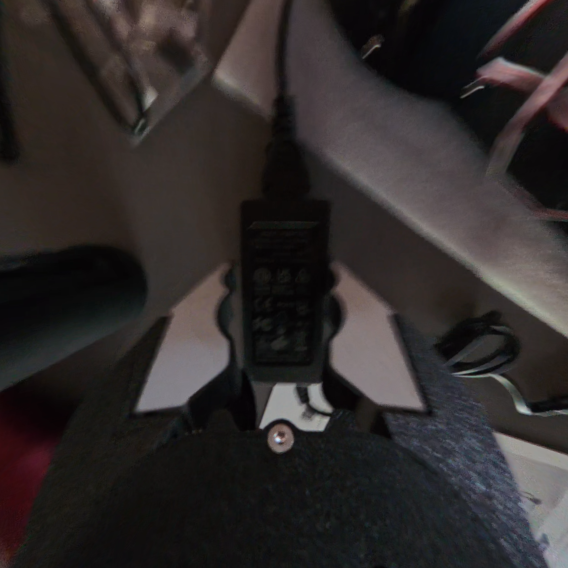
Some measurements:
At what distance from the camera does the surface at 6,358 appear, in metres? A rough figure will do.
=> 0.08 m
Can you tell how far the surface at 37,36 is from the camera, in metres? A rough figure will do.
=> 0.13 m
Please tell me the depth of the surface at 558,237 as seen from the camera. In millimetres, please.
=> 141 mm
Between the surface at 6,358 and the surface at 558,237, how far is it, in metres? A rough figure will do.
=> 0.27 m
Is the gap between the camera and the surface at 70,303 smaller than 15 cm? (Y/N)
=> Y
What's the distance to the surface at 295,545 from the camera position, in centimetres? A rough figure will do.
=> 4 cm
